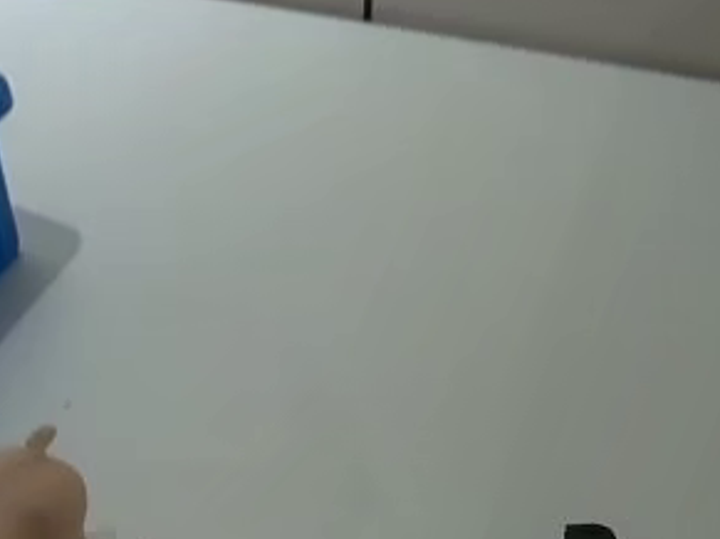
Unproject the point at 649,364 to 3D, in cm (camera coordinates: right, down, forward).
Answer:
(10.1, 3.4, 34.2)

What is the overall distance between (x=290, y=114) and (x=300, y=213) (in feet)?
0.241

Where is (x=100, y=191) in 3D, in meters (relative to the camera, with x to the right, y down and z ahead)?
(-0.110, -0.033, 0.411)

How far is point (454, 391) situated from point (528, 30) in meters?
0.253

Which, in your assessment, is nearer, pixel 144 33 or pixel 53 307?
pixel 53 307

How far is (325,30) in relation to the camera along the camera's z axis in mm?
518

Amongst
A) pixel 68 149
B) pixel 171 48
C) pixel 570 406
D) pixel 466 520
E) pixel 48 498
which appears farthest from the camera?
pixel 171 48

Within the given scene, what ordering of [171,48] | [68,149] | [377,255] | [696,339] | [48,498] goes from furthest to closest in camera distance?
[171,48]
[68,149]
[377,255]
[696,339]
[48,498]

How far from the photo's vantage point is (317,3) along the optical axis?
1.770 feet

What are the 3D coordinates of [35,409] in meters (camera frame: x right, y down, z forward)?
(-0.108, 0.047, 0.319)

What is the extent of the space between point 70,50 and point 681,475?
361 millimetres

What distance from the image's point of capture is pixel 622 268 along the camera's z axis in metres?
0.381

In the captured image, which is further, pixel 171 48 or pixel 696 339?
pixel 171 48

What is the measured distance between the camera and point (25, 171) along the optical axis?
1.380 ft

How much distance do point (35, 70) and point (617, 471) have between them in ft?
1.117

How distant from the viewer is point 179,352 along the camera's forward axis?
341 millimetres

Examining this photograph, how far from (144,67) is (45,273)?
15.6cm

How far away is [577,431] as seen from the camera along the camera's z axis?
319 millimetres

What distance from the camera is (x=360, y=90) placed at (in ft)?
1.559

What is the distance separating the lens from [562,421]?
321mm

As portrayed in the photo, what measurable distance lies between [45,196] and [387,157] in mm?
148

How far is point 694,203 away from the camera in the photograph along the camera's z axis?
41.2 cm

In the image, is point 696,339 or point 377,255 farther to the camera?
point 377,255
